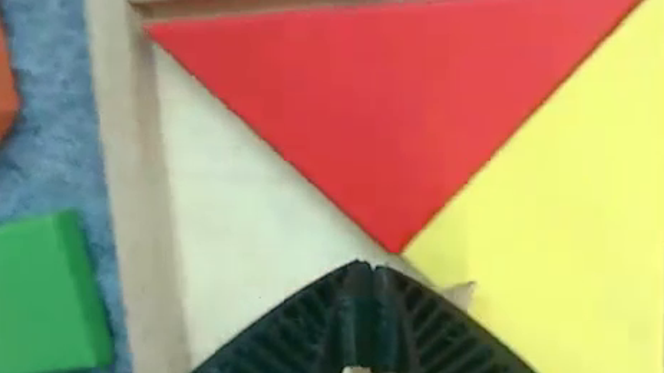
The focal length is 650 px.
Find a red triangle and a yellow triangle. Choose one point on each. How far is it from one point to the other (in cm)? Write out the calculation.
Red triangle: at (387, 99), depth ≈ 11.9 cm
Yellow triangle: at (557, 231), depth ≈ 11.7 cm
Difference in the image plane ≈ 3.9 cm
Depth difference = 11.9 − 11.7 = 0.2 cm
Straight-line distance = √(difference in the image plane² + depth difference²) = √(3.9² + 0.2²) = 3.9 cm
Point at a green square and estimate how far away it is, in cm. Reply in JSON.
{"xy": [20, 304], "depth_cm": 14.2}
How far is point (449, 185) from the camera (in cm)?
11.9
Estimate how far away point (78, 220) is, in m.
0.14
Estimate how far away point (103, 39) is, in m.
0.13
